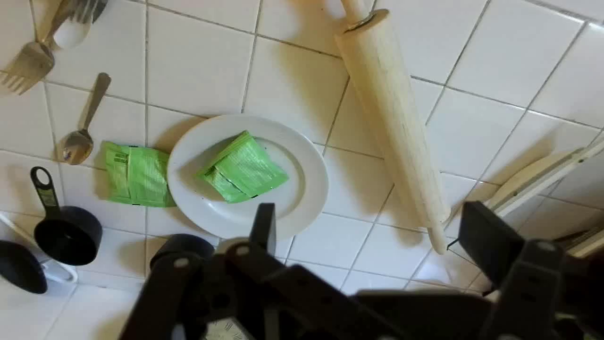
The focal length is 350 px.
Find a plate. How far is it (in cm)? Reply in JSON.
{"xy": [292, 205], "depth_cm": 48.7}
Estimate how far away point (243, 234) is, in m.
0.504
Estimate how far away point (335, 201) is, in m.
0.499
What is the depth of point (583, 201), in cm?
49.6
